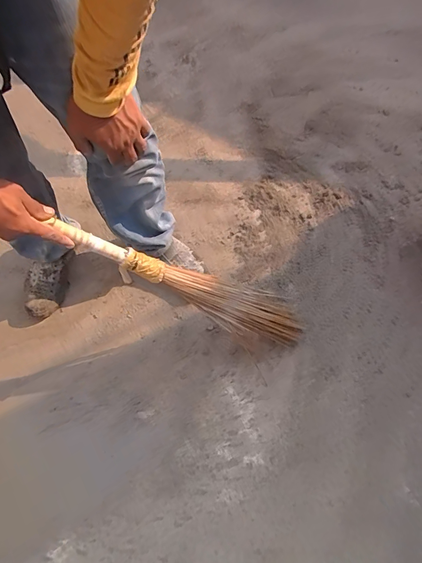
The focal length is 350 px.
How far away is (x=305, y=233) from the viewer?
1.029 metres

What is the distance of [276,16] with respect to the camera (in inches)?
55.70

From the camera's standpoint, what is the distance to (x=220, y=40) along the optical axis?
1.289 metres

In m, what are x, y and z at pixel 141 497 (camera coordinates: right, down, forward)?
(-0.159, 0.494, 0.806)

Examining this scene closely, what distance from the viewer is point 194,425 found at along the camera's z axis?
84.8 cm

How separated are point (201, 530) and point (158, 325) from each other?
0.478 meters

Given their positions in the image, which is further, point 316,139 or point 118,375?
point 316,139

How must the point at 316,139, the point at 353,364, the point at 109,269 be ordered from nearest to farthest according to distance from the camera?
the point at 353,364 < the point at 109,269 < the point at 316,139

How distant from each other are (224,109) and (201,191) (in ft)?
1.131

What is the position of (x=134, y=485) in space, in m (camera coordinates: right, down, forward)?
(-0.177, 0.473, 0.816)

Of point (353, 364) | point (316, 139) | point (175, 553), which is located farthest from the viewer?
point (316, 139)

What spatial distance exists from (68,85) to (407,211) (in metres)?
0.954

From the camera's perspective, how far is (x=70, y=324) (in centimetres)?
93.6

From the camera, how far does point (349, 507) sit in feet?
2.574

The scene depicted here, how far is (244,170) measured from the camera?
110.3cm

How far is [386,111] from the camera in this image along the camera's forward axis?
1.186m

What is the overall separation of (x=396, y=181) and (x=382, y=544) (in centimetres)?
96.1

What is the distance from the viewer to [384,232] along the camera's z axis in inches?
40.83

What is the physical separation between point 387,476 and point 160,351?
0.605 meters

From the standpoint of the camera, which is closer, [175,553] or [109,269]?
[175,553]

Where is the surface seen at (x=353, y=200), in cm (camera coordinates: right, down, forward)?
(42.4, -24.0, 104.5)

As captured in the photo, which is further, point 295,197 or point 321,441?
point 295,197

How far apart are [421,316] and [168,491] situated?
77.0cm
